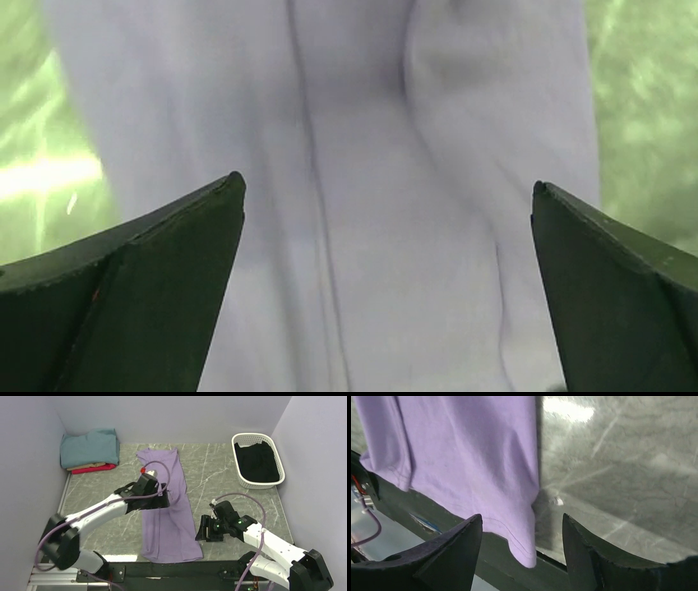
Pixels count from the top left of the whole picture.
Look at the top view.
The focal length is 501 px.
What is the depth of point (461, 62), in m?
0.242
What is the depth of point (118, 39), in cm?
20.0
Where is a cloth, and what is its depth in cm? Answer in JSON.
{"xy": [383, 77], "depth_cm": 24.1}
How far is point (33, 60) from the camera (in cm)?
19.2
